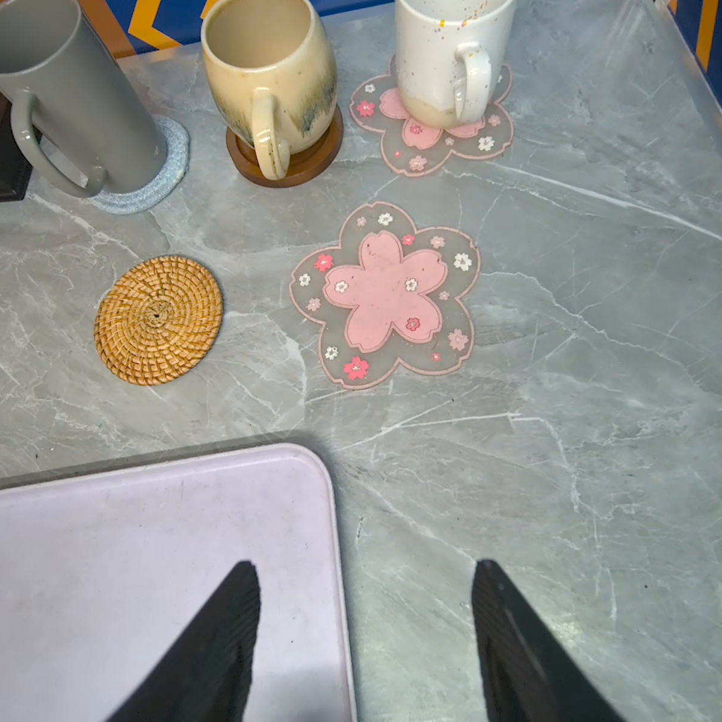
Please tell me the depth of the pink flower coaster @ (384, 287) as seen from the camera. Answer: It's about 32.8 cm away.
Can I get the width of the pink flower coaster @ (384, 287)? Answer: Around 14.5 cm, I'd say.
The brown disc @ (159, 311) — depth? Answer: The brown disc @ (159, 311) sits about 33.6 cm away.
